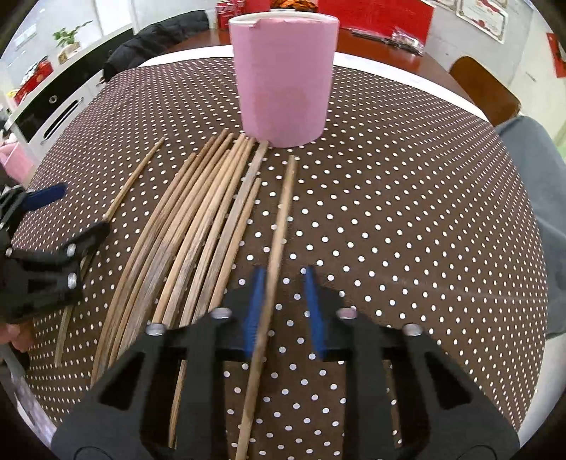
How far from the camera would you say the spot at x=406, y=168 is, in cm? About 18.1 centimetres.
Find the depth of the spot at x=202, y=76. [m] About 0.279 metres.
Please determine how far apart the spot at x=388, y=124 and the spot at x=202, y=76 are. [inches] About 11.3 inches.
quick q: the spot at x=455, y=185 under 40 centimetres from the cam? Yes.
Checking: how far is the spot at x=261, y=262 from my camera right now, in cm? About 14.0 centimetres.
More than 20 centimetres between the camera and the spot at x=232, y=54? Yes.
